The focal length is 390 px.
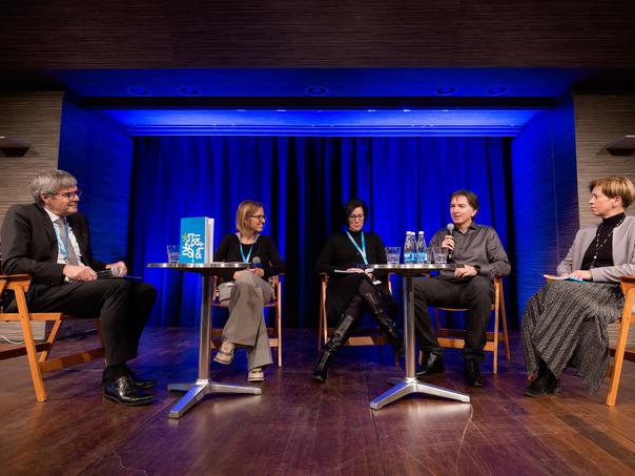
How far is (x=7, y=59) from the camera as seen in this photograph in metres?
3.76

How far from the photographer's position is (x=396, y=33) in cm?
344

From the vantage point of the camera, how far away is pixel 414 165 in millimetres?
5397

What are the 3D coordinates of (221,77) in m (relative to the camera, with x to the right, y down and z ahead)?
(-0.98, -1.64, 3.99)

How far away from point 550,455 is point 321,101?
3970mm

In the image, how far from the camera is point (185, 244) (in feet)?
6.62

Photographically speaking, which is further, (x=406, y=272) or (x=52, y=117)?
(x=52, y=117)

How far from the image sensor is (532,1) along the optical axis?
3.13 m

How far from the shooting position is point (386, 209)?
532 centimetres

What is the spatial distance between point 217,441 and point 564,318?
1943 millimetres

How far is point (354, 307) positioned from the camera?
2627mm

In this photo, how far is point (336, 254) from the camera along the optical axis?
3.37 m

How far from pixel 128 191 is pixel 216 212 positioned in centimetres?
128

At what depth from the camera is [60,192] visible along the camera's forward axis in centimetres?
241

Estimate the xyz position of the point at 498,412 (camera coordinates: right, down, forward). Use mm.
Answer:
(899, 865, 1910)

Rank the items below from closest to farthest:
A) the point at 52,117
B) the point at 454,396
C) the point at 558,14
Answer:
the point at 454,396
the point at 558,14
the point at 52,117

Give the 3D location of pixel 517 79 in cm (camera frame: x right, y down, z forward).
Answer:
(202, -160, 389)

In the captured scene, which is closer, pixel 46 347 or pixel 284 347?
pixel 46 347

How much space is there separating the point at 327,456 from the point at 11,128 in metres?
4.72

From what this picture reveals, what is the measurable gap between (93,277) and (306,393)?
53.9 inches

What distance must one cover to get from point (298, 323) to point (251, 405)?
3.19m

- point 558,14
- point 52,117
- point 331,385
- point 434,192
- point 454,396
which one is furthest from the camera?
point 434,192
